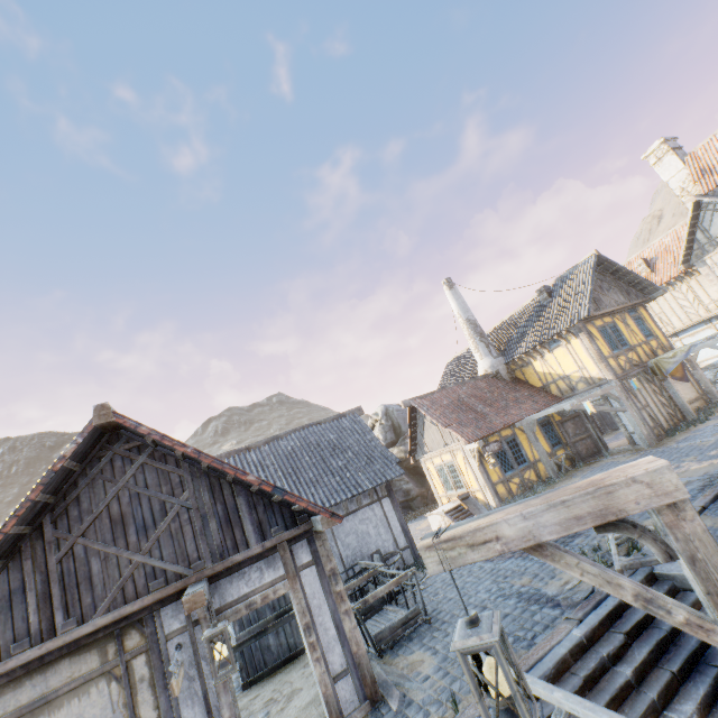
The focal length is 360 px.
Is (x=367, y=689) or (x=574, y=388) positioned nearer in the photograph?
(x=367, y=689)

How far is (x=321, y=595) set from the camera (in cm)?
645

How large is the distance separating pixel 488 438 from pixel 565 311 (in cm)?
722

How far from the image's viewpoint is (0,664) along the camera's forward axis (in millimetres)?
4660

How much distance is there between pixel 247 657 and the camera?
8.84m

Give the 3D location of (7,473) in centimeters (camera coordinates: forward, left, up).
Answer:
(7800, 7642, -2498)

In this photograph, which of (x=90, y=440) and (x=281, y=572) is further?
(x=281, y=572)

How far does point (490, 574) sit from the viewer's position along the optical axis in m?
9.16

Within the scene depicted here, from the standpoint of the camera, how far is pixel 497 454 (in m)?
15.7

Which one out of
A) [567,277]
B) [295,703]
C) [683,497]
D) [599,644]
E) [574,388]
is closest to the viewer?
[683,497]

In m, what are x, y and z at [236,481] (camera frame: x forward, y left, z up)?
(6.46, 2.21, -2.21)

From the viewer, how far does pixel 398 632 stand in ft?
25.6

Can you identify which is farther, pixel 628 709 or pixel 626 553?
pixel 626 553

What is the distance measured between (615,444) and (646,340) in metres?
5.38

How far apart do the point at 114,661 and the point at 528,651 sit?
6.26 metres

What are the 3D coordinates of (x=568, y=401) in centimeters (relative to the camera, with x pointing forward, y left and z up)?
(1598, -932, -187)

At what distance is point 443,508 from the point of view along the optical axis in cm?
1595

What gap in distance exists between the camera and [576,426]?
1717 centimetres

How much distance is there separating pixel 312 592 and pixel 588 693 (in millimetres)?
4297

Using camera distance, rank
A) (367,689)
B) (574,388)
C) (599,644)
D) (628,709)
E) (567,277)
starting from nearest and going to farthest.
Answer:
1. (628,709)
2. (599,644)
3. (367,689)
4. (574,388)
5. (567,277)

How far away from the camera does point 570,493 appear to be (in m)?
2.08

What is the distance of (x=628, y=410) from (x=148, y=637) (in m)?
17.7

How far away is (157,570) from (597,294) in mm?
20027
